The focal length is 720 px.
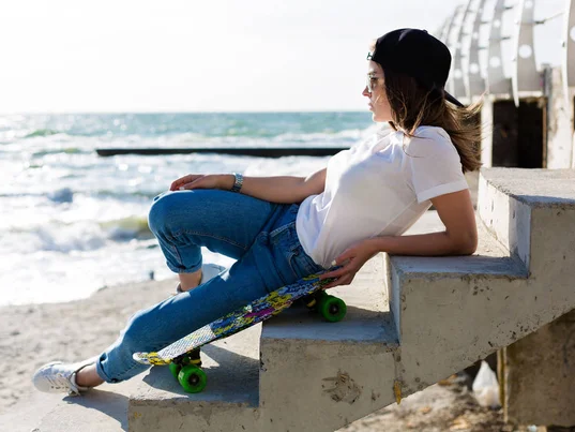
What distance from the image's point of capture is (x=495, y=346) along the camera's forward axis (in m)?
1.97

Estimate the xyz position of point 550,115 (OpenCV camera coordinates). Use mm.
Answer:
(1680, -642, 4582)

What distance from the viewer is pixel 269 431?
2.05m

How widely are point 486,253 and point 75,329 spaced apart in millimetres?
4194

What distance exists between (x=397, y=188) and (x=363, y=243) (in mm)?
199

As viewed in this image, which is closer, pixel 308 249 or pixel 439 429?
pixel 308 249

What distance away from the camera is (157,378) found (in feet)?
7.37

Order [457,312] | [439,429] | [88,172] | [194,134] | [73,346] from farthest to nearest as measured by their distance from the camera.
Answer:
[194,134] > [88,172] > [73,346] > [439,429] > [457,312]

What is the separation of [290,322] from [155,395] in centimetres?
46

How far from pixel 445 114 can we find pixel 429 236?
1.28ft

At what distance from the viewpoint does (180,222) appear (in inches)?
93.0

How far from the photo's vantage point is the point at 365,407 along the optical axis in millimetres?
2019

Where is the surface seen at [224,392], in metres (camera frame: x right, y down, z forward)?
(-0.19, 0.53, 2.13)

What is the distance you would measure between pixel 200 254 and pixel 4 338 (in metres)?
3.43

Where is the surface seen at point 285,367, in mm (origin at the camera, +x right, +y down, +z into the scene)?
(-6, 424, 2014)

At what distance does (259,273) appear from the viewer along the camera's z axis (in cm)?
226

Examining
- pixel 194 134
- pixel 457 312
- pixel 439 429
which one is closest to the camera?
pixel 457 312

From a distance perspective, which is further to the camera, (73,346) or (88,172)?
(88,172)

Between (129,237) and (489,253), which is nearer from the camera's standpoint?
(489,253)

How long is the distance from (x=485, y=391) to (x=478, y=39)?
3.49 m

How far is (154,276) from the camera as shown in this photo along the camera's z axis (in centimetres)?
763

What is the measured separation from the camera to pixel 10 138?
44.0 meters

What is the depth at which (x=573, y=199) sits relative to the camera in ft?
6.41
